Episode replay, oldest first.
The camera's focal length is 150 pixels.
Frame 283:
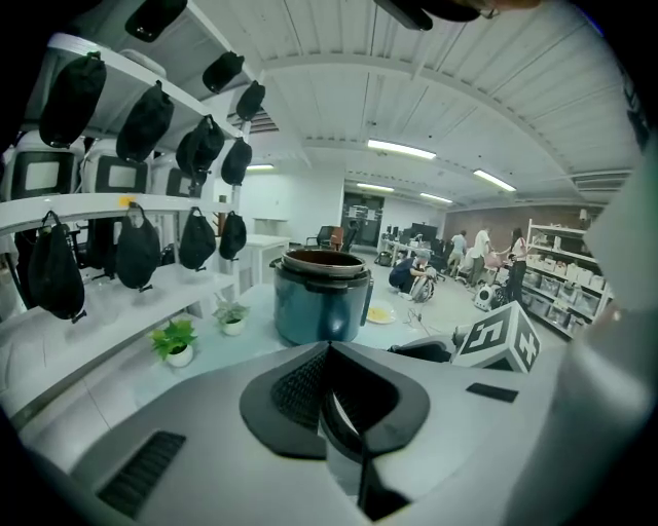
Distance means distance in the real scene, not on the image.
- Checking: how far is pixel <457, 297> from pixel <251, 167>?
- approx. 6.16 m
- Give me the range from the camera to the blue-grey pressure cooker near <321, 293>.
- approx. 0.27 m
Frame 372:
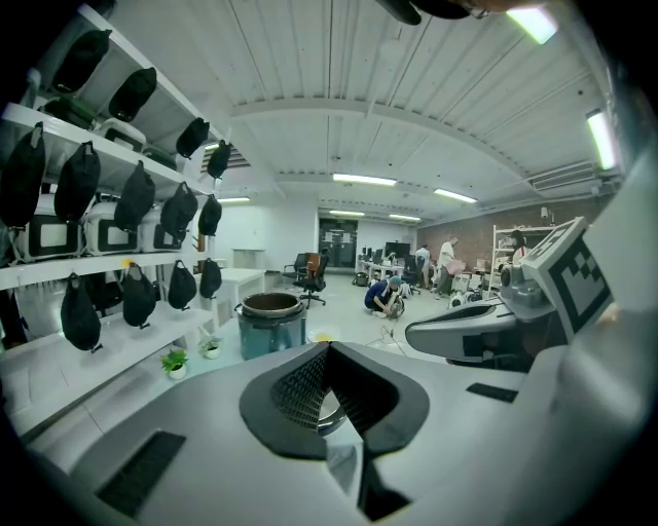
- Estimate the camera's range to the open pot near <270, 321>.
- approx. 0.45 m
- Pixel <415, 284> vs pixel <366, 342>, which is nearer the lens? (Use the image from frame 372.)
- pixel <366, 342>
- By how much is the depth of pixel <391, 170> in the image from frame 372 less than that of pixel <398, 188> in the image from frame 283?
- 1.64 m
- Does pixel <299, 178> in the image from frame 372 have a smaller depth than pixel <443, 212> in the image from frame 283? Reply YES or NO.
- YES
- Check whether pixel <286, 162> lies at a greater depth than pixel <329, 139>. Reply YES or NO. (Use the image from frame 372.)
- YES
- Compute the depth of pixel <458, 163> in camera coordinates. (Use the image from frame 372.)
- approx. 2.08 m
